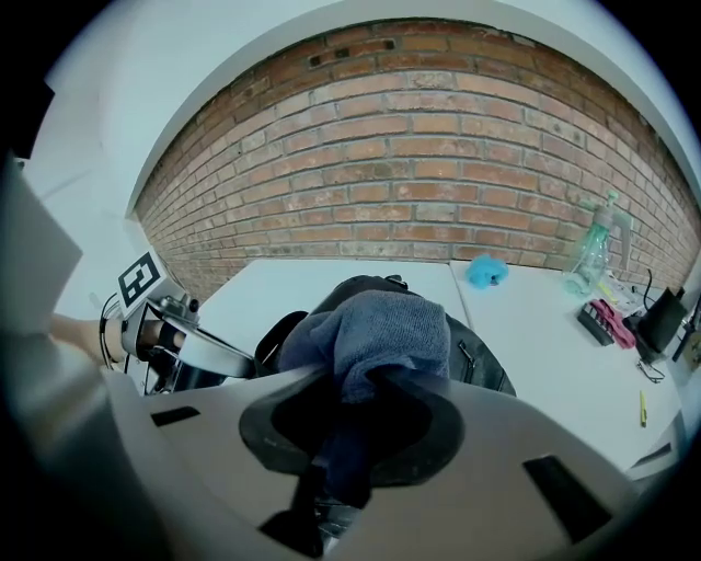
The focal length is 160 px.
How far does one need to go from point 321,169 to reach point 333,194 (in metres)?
0.08

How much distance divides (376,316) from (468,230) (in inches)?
19.10

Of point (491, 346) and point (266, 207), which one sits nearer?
point (491, 346)

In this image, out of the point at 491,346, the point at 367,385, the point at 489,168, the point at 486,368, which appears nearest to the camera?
the point at 367,385

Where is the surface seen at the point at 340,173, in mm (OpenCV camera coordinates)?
(-38, -307, 423)

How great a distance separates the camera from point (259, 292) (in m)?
0.50

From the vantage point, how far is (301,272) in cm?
56.0

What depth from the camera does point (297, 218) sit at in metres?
0.54

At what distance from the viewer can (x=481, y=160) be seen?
30.0 cm

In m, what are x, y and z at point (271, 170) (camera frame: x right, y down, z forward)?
(-0.275, -0.370, 0.458)

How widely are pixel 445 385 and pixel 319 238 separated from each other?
566 mm

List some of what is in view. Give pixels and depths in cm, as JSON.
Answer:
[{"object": "grey-blue cloth", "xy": [378, 324], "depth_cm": 9.3}, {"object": "black backpack", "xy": [483, 368], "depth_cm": 15.3}]

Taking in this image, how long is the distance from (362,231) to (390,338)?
46.6cm

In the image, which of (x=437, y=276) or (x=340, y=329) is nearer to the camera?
(x=340, y=329)

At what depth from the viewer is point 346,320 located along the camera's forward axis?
0.10 m

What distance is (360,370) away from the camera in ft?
0.27

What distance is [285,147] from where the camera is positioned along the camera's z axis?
1.327 feet

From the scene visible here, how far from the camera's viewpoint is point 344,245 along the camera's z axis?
560mm
